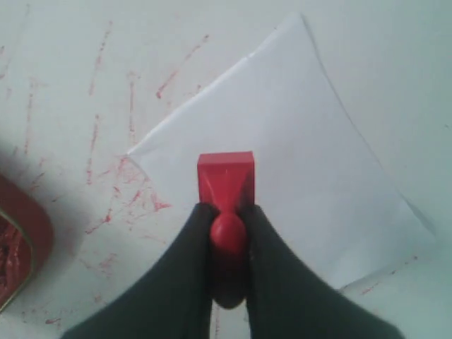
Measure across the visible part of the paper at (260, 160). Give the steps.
Real size: about 12.8 cm
Opposite edges: (213, 83), (337, 287)
Size in pixels = sqrt((337 - 213)^2 + (287 - 83)^2) = 239 px
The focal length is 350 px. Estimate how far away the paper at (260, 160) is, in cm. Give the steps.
Distance = focal length * real size / size in pixels = 350 * 12.8 / 239 = 18.7 cm
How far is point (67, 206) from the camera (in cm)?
19.1
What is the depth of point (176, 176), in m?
0.179
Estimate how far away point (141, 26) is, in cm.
16.4
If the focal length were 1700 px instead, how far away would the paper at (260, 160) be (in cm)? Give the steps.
Distance = focal length * real size / size in pixels = 1700 * 12.8 / 239 = 91.0 cm
